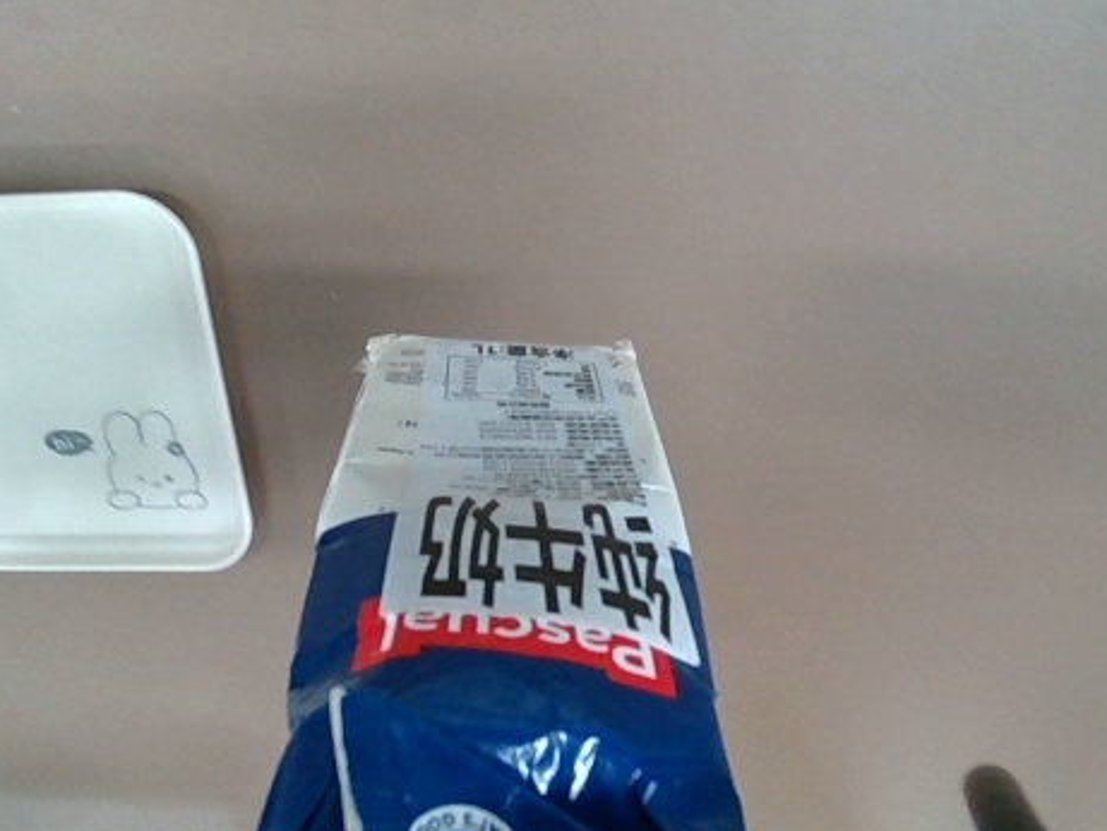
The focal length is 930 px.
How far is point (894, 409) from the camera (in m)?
0.50
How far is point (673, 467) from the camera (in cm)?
52.2
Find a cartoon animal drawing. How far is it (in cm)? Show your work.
Pixel: (152, 471)
Opposite edges: (109, 459), (188, 459)
Size in the image = 188 − 109 = 79 px
Physical size ≈ 4.8 cm
Depth = focal length × physical size / size in the image = 930 × 4.8 / 79 = 56.5 cm
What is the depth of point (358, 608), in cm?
13.5
